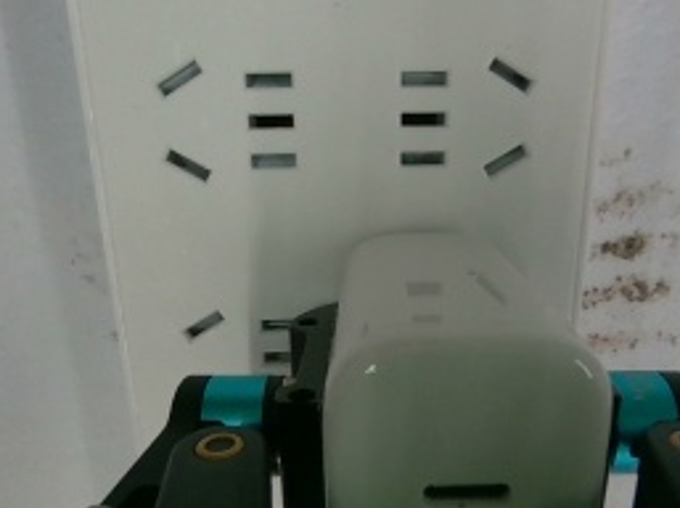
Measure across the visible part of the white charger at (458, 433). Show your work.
Actual size ≈ 2.9 cm
Edge pixels: (324, 433), (607, 433)
Size in pixels = 607 - 324 = 283 px
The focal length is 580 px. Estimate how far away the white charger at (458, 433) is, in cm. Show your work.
Distance from the camera = focal length * actual size / size in pixels = 580 * 2.9 / 283 = 5.9 cm
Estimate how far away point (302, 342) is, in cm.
9.9
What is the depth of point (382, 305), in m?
0.063
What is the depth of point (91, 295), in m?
0.132
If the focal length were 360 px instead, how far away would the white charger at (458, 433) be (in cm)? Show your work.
Distance from the camera = focal length * actual size / size in pixels = 360 * 2.9 / 283 = 3.7 cm
